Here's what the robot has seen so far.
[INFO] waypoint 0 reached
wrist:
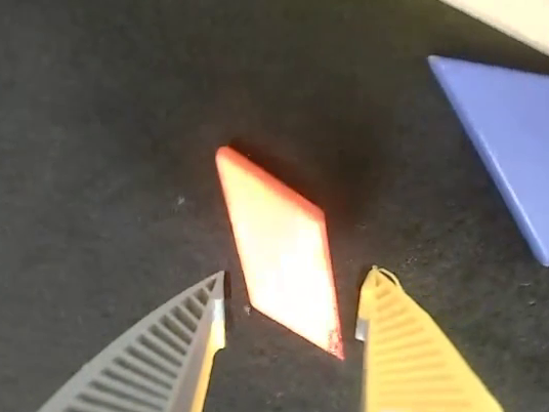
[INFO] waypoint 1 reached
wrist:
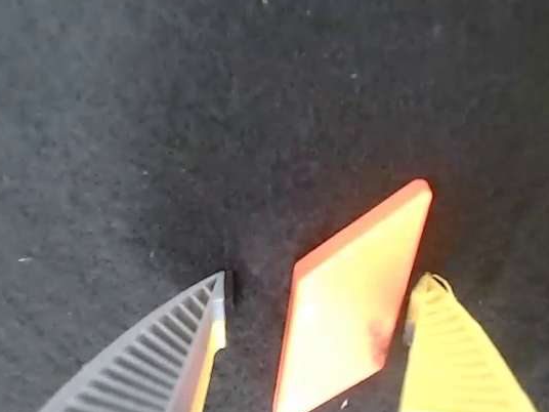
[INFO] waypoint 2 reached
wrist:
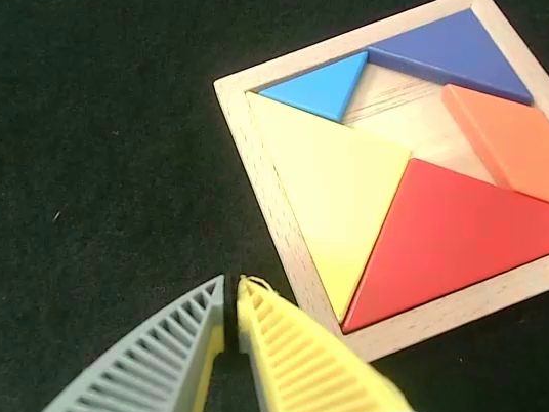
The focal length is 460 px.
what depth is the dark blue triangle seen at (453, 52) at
approximately 7.8 in

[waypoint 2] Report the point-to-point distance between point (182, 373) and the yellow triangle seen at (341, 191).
approximately 4.0 in

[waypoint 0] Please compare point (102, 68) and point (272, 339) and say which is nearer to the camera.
point (102, 68)

